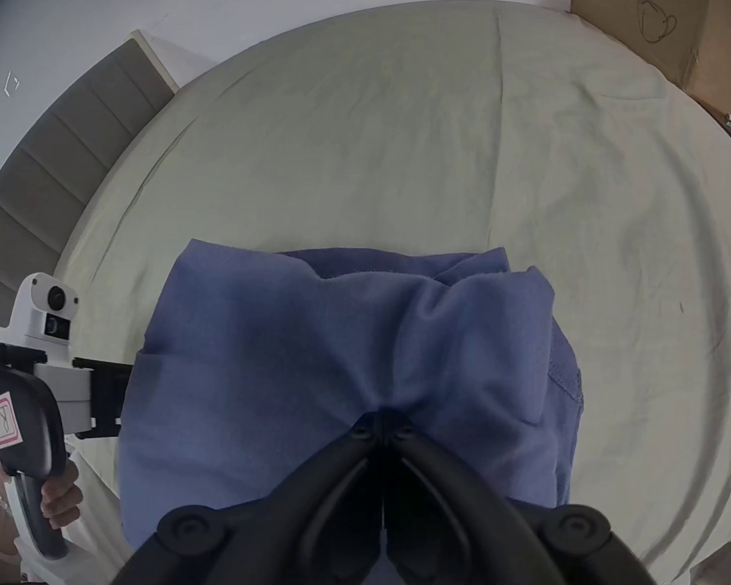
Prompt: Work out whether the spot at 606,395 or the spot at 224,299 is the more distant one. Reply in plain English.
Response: The spot at 224,299 sits farther back.

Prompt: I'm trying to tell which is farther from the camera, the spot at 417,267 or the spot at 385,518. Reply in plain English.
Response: The spot at 417,267 is deeper.

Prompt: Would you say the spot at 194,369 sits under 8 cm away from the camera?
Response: no

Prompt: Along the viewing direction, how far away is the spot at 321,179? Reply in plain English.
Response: The depth is 19.5 cm.

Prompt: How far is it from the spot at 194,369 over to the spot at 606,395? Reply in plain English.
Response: Estimated: 22.9 cm.

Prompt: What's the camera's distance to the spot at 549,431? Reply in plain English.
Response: I'd estimate 9.1 cm.

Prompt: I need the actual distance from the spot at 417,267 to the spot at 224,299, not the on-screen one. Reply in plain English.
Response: I'd say 11.0 cm.

